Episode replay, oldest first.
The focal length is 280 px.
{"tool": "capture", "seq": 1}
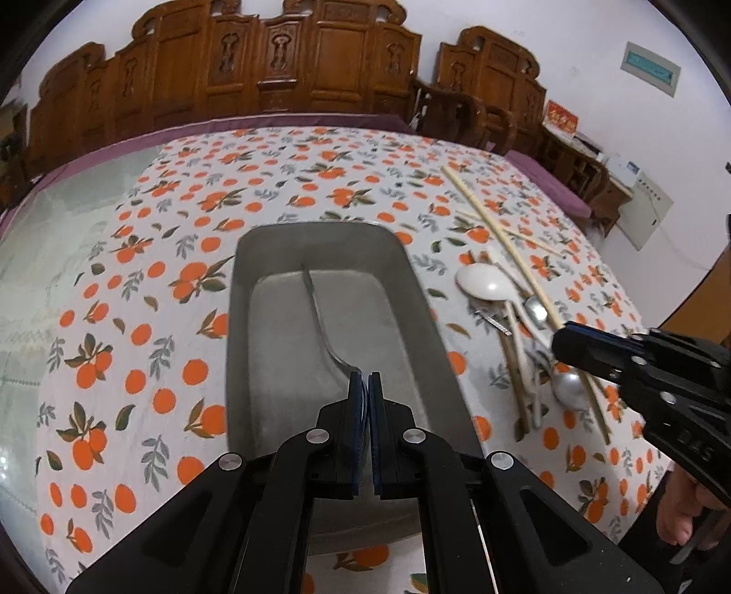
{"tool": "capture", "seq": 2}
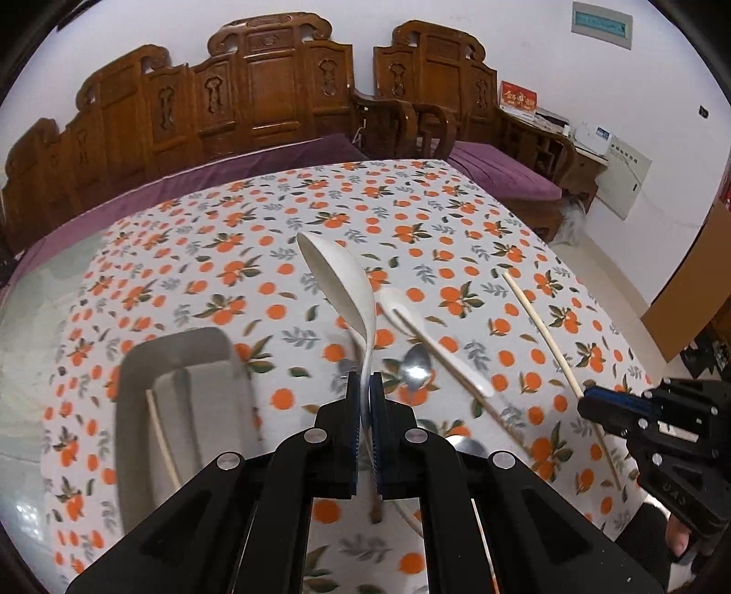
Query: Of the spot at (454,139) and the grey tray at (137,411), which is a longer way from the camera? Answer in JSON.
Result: {"result": "spot at (454,139)"}
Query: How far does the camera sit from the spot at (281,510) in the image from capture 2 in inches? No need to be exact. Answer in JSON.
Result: {"result_in": 2}
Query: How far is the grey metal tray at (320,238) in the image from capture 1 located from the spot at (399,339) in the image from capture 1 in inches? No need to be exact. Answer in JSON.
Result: {"result_in": 4}
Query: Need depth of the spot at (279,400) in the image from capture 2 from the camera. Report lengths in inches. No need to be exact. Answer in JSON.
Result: {"result_in": 9}
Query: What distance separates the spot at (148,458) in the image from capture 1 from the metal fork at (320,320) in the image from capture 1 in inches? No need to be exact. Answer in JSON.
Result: {"result_in": 7}
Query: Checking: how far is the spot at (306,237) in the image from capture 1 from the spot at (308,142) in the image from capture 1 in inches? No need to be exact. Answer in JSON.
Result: {"result_in": 13}
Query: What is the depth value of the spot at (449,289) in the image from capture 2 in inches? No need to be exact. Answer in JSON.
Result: {"result_in": 13}
